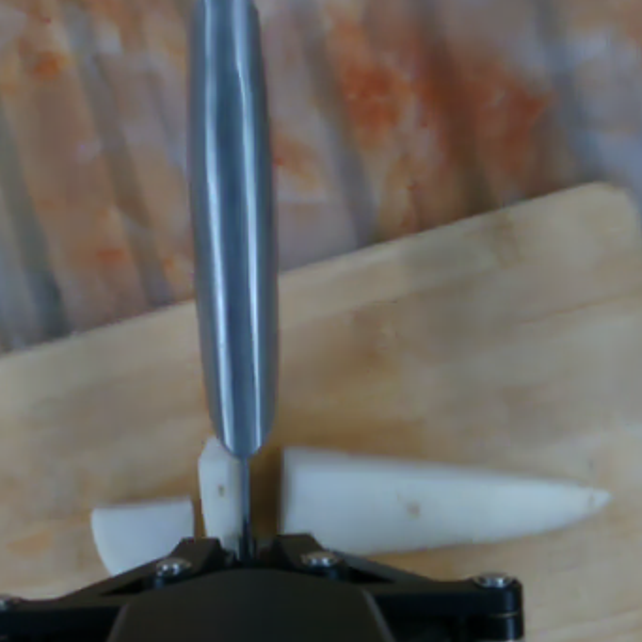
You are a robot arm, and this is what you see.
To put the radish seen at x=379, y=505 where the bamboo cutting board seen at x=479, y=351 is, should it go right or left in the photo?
right

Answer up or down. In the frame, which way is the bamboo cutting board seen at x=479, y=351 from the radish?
up

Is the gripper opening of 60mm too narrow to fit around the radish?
no

